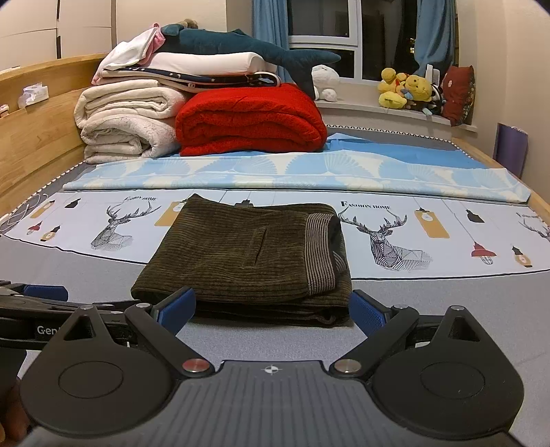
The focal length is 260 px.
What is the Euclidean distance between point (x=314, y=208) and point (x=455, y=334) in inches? 15.6 inches
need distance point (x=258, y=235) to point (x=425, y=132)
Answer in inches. 50.9 inches
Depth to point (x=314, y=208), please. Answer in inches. 18.0 inches
